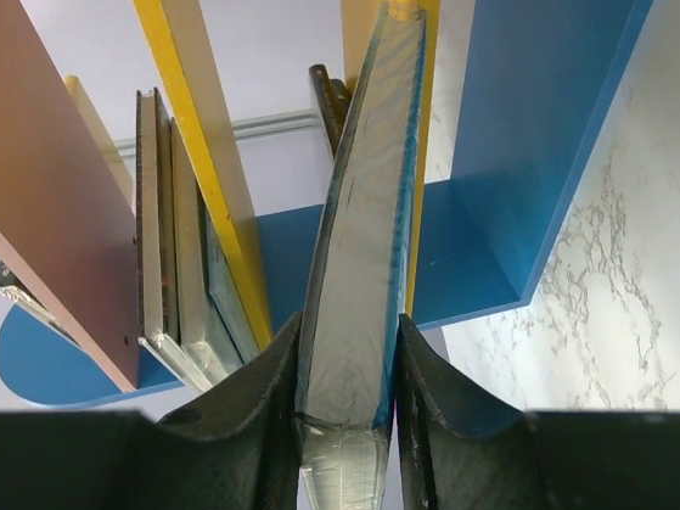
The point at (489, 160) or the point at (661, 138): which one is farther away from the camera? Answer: the point at (489, 160)
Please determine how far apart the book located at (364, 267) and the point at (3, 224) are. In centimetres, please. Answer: around 27.5 cm
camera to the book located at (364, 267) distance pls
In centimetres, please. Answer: around 12.4 cm
